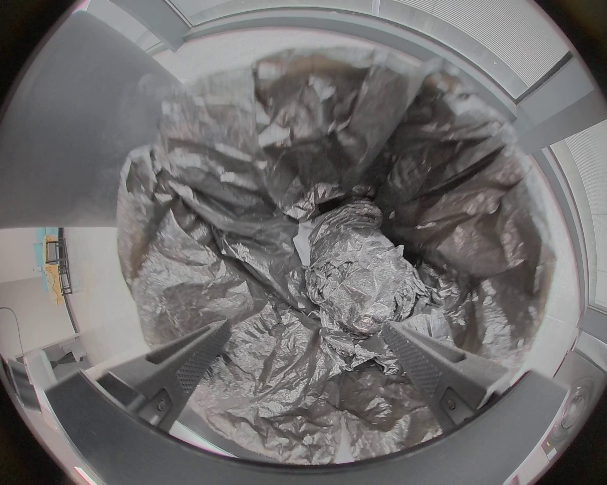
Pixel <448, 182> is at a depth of 9 centimeters.
